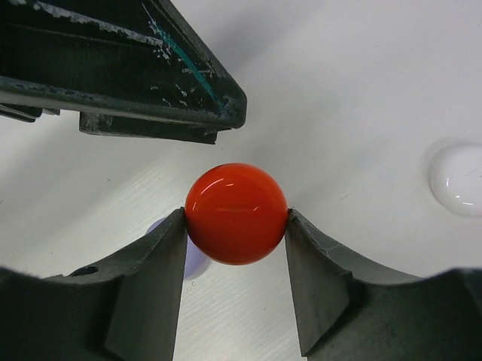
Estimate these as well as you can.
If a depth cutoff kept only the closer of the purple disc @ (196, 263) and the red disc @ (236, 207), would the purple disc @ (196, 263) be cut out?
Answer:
Yes.
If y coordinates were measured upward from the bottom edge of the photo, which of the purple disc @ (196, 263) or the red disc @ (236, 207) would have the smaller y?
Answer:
The purple disc.
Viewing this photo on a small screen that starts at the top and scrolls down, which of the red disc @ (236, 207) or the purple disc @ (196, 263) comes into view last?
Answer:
The purple disc.
